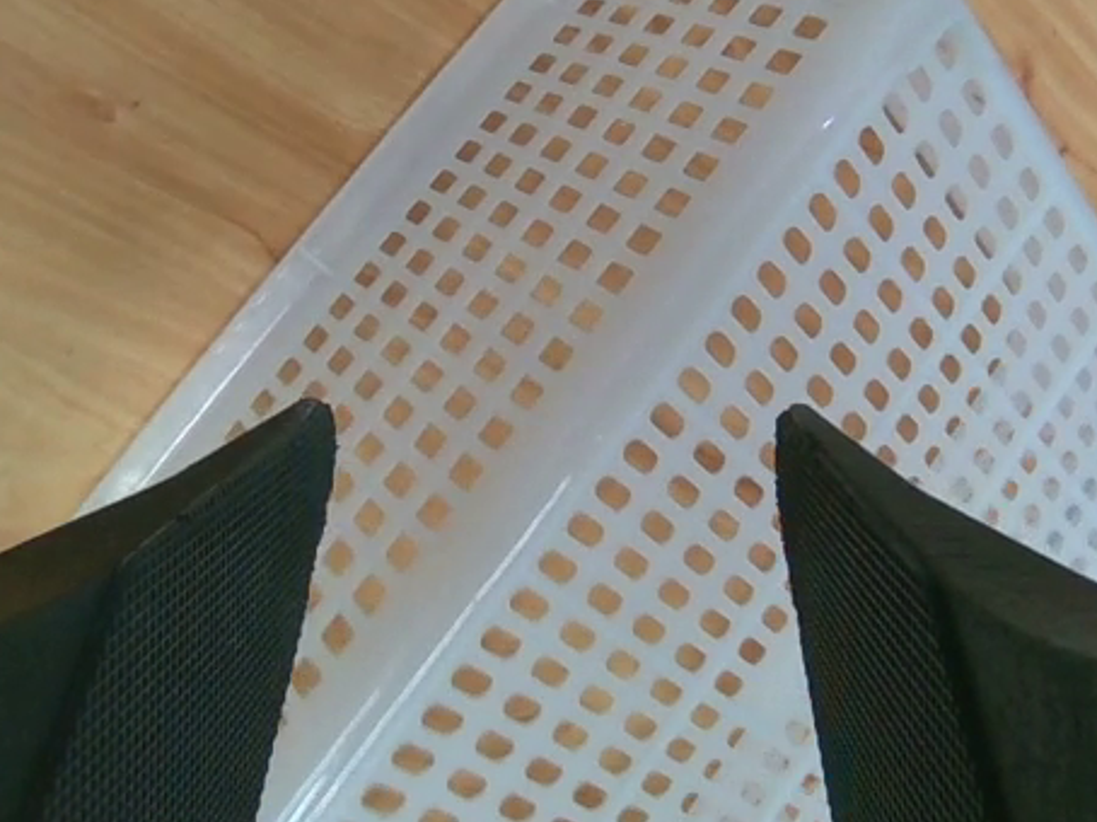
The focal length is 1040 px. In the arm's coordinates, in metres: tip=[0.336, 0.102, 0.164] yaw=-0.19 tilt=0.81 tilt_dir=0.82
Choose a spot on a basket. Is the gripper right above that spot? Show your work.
Basket: pixel (711, 211)
Going straight down, the gripper lands at: (298, 259)
Error right in the picture ~ 0.064 m
Error up in the picture ~ 0.020 m
Picture right, in the arm's axes = (cos(yaw), sin(yaw)) = (cos(-0.19), sin(-0.19)) = (0.982, -0.189)
Picture up, in the arm's axes = (-sin(yaw), cos(yaw)) = (0.189, 0.982)
Move = error right * picture right + error up * picture up = 0.064 * (0.982, -0.189) + 0.020 * (0.189, 0.982) = (0.067, 0.008) m
New position = tip + move = (0.336, 0.102) + (0.067, 0.008) = (0.403, 0.110) m
Length of the move = sqrt(0.067**2 + 0.008**2) = 0.067 m
Lined up (within 0.02 m)? 0.067 >= 0.02, so no
